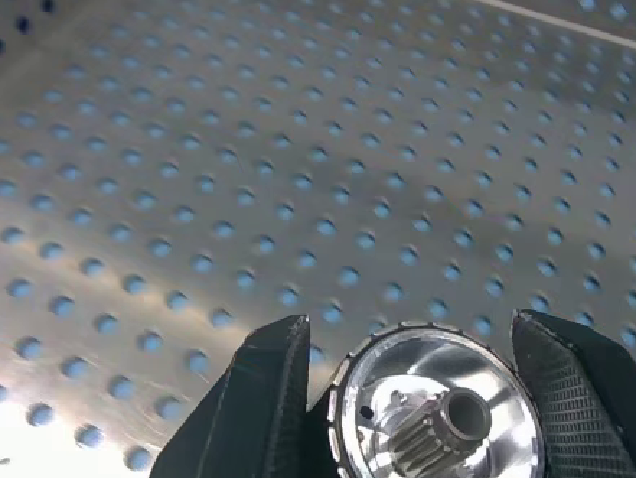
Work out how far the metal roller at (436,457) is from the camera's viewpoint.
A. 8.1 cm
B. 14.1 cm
A.
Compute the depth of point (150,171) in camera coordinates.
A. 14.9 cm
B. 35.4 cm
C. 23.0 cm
C.
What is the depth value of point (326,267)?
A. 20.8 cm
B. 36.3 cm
A.
